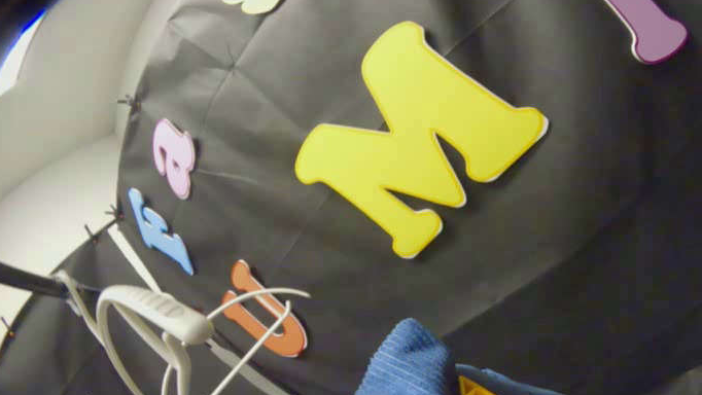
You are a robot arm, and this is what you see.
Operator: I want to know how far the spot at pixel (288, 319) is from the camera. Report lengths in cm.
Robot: Maybe 74.7 cm.
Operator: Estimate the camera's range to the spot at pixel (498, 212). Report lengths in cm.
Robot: Somewhere near 44.7 cm.
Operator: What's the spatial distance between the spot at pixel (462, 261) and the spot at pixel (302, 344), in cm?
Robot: About 49.7 cm.
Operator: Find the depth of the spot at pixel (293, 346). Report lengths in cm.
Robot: 76.8 cm from the camera.
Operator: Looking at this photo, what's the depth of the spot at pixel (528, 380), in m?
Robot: I'd estimate 0.495 m.
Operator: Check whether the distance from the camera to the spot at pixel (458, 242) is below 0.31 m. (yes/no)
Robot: no
